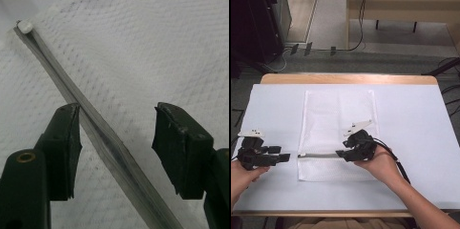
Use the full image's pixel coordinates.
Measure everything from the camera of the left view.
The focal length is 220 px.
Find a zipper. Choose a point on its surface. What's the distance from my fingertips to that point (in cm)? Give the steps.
Where the fingertips would meet: at (123, 126), depth ≈ 11.2 cm
Zipper: at (94, 128), depth ≈ 15.7 cm
Ahead = object depth - fingertip depth = 15.7 - 11.2 = 4.5 cm
Right of the fingertips ≈ -1.7 cm
Down from the fingertips ≈ 0.4 cm
Straight-line distance = √(ahead² + right² + down²) = √(4.5² + (-1.7)² + 0.4²) = 4.8 cm
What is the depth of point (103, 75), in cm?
17.0
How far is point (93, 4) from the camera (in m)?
0.202
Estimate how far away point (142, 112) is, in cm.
15.4
